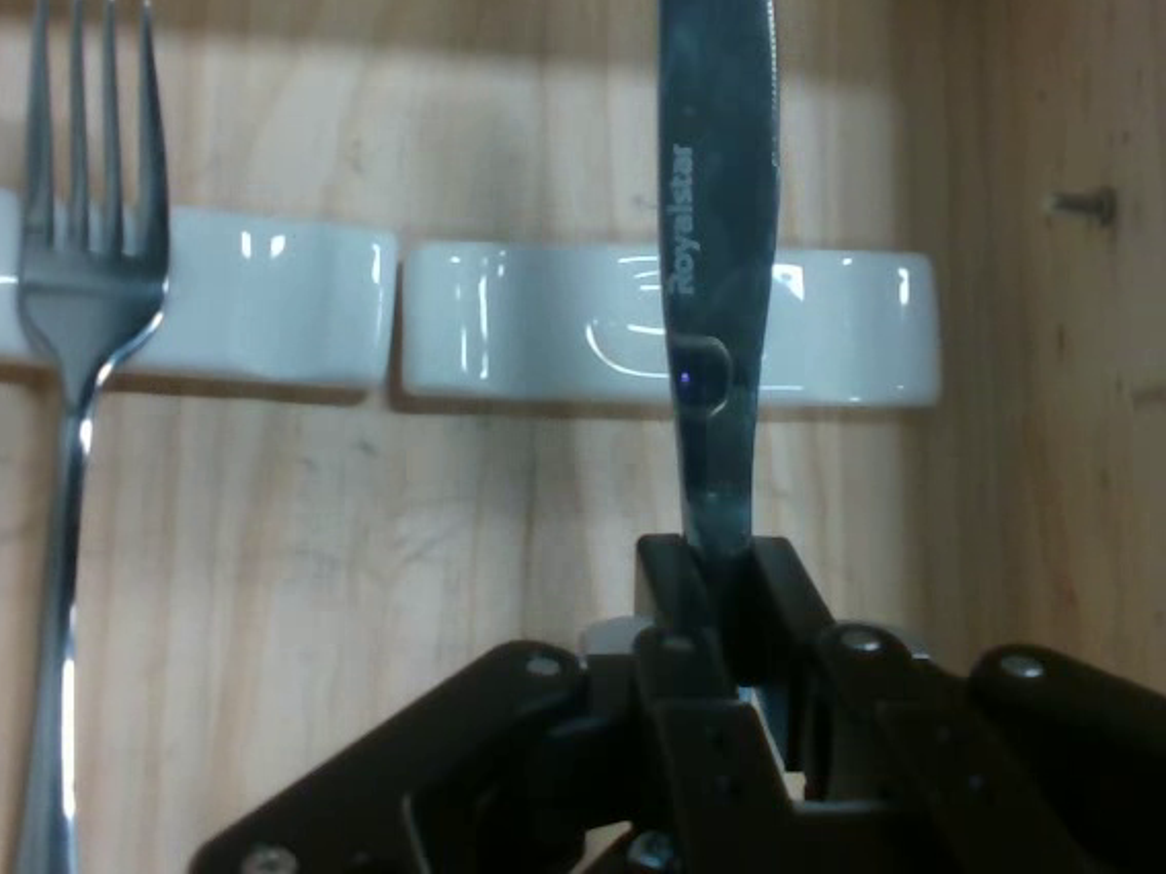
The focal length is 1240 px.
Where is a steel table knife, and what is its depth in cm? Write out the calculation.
Location: (715, 200)
Edge pixels: (659, 244), (774, 244)
Apparent size = 774 - 659 = 115 px
True size ≈ 1.5 cm
Distance = focal length * true size / apparent size = 1240 * 1.5 / 115 = 16.2 cm
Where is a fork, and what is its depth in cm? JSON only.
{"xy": [81, 298], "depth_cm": 24.2}
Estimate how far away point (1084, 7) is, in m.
0.252
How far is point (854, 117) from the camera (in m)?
0.286
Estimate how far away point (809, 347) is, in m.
0.263
